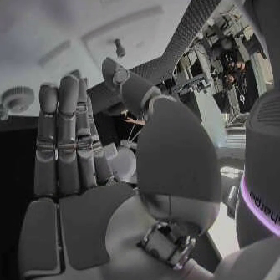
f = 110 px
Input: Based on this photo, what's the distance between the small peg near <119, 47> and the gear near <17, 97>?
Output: 17.3 cm
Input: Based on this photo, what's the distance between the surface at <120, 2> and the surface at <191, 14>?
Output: 14.2 cm
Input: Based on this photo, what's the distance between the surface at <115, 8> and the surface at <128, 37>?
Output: 5.7 cm
